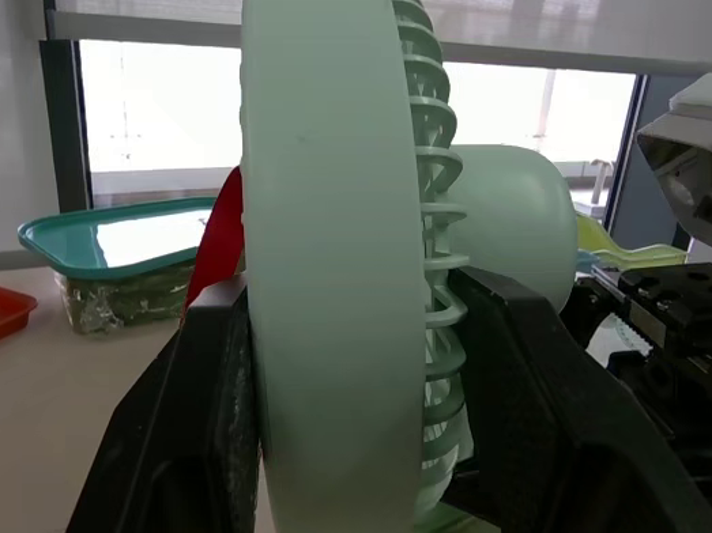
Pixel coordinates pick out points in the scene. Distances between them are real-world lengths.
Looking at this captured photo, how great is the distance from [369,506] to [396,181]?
0.157 ft

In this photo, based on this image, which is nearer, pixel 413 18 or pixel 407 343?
pixel 407 343

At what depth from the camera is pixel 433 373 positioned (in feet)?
0.269

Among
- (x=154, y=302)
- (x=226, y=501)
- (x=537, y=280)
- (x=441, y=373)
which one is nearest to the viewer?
(x=226, y=501)

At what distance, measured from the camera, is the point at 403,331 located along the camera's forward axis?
0.235 feet

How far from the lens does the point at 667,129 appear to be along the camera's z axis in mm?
145

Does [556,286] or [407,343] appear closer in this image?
[407,343]

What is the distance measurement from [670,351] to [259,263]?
0.441ft

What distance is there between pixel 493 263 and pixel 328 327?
0.213ft

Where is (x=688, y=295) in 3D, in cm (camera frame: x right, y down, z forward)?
(9.5, 0.8, 15.7)

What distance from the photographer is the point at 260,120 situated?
7.2 centimetres

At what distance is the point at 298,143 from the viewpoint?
72 mm

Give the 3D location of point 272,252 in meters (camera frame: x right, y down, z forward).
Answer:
(-0.011, -0.002, 0.070)

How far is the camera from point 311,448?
74mm

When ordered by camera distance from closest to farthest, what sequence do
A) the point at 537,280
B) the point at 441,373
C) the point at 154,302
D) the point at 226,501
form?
1. the point at 226,501
2. the point at 441,373
3. the point at 537,280
4. the point at 154,302

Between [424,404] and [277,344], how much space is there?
0.022 m

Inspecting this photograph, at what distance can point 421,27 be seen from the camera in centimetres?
9.0

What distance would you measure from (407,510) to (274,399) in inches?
1.15

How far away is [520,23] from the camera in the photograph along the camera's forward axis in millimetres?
835

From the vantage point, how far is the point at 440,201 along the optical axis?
0.296 ft

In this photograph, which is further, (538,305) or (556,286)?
(556,286)

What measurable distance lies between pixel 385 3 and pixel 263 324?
0.054 metres

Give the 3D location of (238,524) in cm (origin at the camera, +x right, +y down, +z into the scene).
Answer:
(-1.4, 3.1, 6.4)
